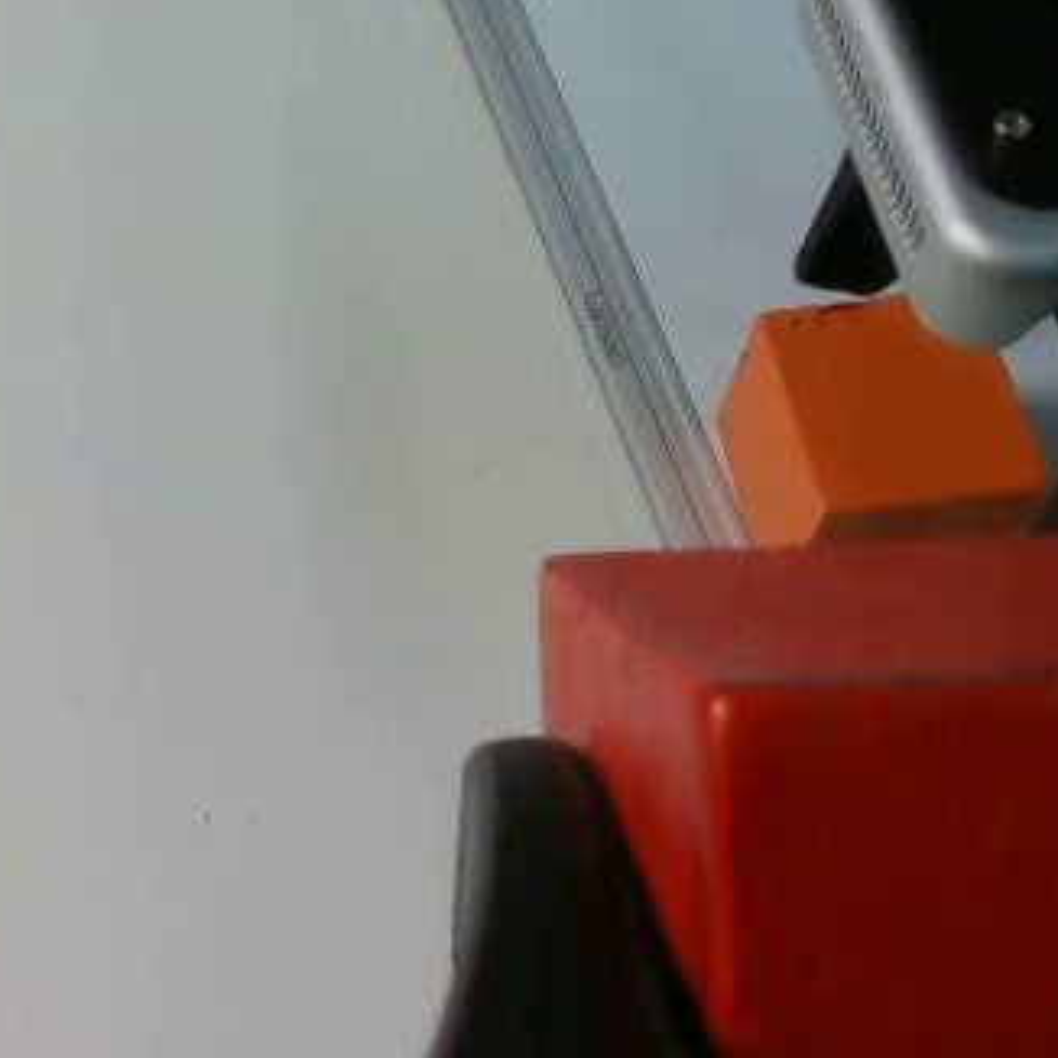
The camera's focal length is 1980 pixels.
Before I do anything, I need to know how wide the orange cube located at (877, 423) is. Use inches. Around 2.7 in, I'd say.
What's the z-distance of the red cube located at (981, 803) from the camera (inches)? Depth: 3.7 in.
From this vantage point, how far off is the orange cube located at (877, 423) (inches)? 16.5 in from the camera.
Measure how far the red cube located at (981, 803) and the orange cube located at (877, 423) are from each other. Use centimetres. approx 33.9 cm
